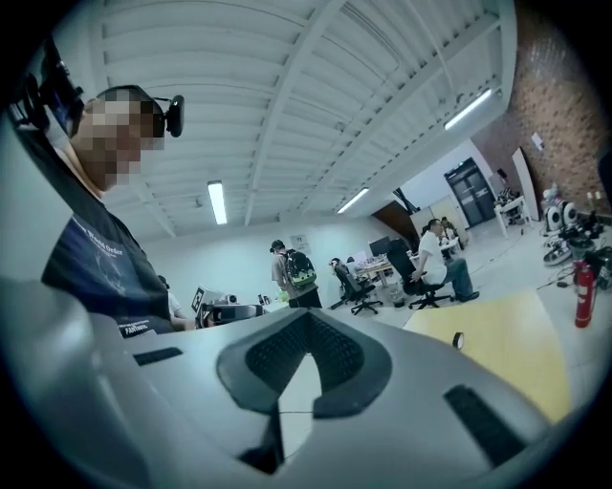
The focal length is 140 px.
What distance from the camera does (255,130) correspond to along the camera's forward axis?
4.873 feet

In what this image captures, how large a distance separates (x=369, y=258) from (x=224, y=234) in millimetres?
3661

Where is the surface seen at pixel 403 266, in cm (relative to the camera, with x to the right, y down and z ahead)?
(134.8, 37.0, 179.4)

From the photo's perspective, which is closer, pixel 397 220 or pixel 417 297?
pixel 417 297

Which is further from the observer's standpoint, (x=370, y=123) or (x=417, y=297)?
(x=417, y=297)

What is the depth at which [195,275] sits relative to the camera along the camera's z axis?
2618mm

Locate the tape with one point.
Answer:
(459, 340)

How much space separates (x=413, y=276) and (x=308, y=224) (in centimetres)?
308.8

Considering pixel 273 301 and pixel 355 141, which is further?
pixel 273 301

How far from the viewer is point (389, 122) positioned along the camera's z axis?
1.832 meters

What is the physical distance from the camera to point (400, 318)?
1774 mm

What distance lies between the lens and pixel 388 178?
358.5cm

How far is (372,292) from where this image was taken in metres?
3.584

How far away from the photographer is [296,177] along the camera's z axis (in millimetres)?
2680

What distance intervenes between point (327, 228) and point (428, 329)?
407.5cm

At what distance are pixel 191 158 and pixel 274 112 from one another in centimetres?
123.7

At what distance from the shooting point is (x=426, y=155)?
2.563 m

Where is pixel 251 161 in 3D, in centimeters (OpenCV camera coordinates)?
(-85.2, -119.9, 194.8)
